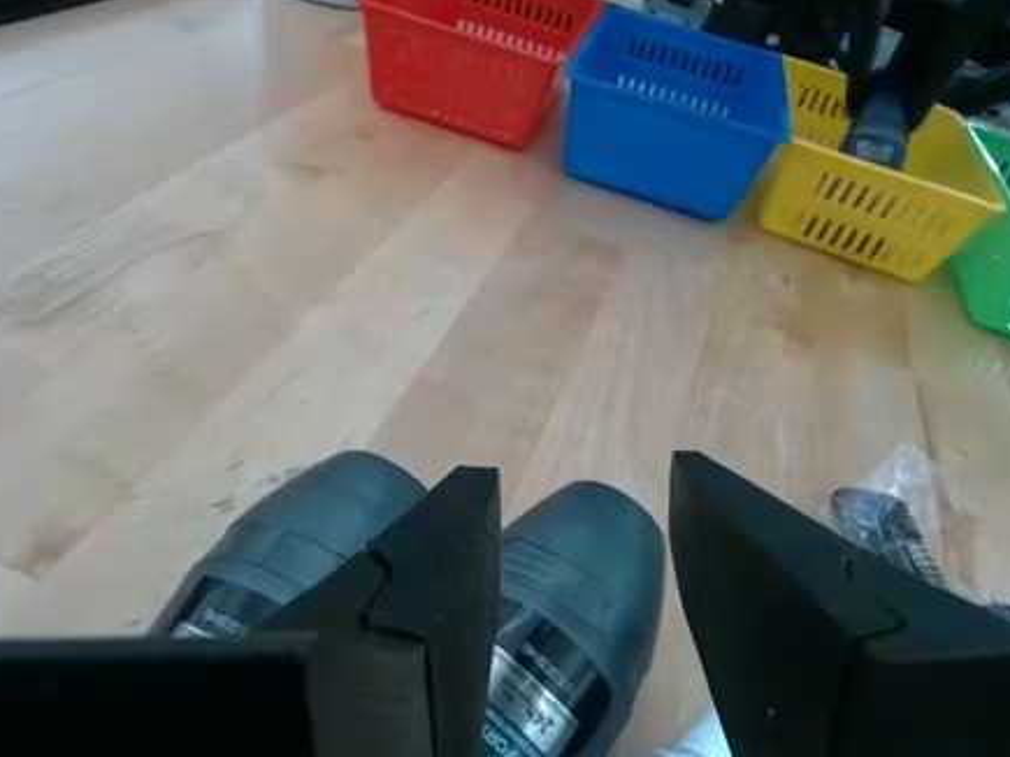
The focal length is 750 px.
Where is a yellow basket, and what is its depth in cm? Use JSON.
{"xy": [888, 219], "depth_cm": 37.0}
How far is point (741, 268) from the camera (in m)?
0.368
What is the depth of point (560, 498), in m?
0.189
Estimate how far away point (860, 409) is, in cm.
30.1
